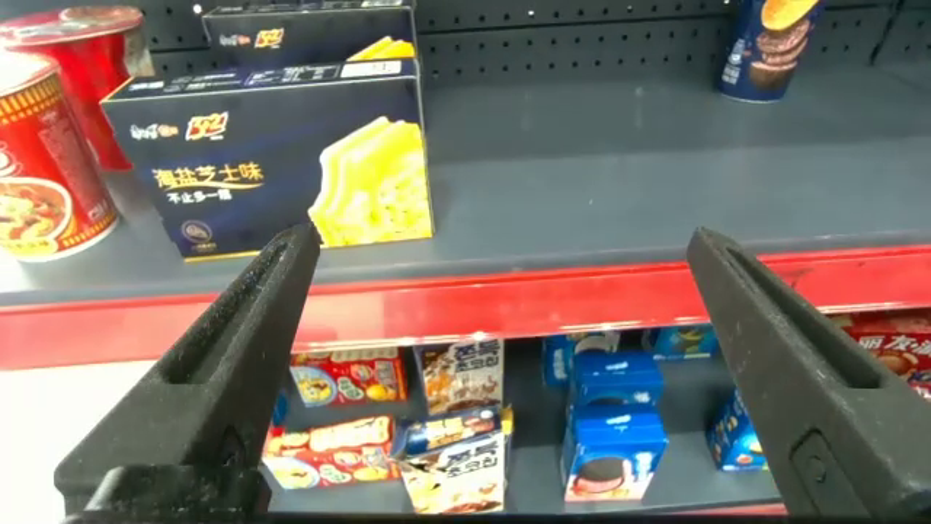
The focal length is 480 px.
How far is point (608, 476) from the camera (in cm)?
53.0
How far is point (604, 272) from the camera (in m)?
0.286
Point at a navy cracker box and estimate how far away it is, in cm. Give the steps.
Pixel: (278, 162)
Endpoints: (135, 170), (423, 147)
Apparent size = √((423 − 135)² + (170 − 147)²) = 289 px
Physical size ≈ 15.8 cm
Depth = focal length × physical size / apparent size = 480 × 15.8 / 289 = 26.2 cm
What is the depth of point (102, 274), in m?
0.301
